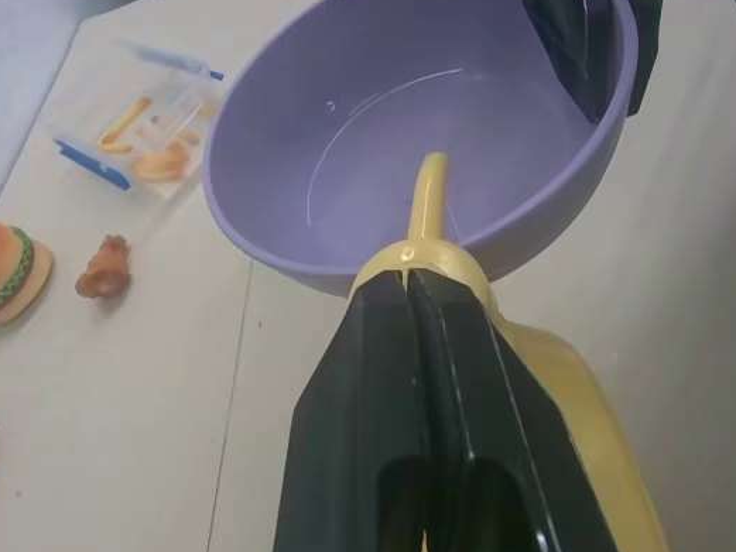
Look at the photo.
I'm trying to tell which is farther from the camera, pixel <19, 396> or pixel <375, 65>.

Pixel <19, 396>.

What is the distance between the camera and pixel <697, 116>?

Roughly 31.7 centimeters.

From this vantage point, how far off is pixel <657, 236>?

Roughly 28.8 centimeters.

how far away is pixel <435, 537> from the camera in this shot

Roughly 6.4 centimeters.

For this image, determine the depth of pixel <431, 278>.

Roughly 8.7 centimeters.

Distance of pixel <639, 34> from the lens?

Roughly 14.1 centimeters.

